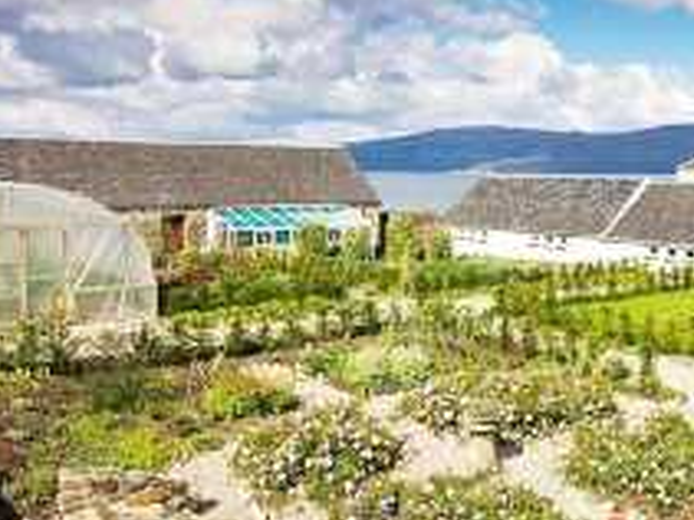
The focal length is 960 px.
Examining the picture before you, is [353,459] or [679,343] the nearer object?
[353,459]

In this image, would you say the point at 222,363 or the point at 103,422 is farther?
the point at 222,363

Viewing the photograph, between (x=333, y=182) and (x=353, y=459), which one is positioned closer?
(x=353, y=459)

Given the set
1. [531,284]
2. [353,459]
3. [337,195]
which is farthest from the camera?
[337,195]

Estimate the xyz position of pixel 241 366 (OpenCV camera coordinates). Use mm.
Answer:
(-2122, 2306, 22227)

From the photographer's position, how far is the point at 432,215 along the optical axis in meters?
48.6

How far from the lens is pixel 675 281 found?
1273 inches

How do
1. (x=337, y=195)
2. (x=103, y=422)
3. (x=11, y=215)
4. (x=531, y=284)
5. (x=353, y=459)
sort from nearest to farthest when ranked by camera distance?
(x=353, y=459), (x=103, y=422), (x=11, y=215), (x=531, y=284), (x=337, y=195)

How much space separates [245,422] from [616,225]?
24863 mm

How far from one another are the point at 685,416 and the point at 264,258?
23.1m

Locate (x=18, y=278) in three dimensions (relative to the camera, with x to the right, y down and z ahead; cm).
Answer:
(-775, 39, 2628)

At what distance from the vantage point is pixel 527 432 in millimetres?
16418

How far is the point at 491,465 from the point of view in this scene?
14829 mm

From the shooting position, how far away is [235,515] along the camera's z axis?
44.1ft

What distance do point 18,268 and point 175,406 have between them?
9389 mm

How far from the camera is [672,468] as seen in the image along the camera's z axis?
44.2 ft

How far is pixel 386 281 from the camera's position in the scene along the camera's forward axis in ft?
112

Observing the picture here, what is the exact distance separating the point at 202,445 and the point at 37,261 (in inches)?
463

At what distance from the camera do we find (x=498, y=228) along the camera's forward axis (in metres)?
43.6

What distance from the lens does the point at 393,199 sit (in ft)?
217

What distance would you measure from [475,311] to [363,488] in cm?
1571

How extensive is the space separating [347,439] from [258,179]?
32.0m

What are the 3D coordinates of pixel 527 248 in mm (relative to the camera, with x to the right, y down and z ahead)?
(7976, -473, 41996)
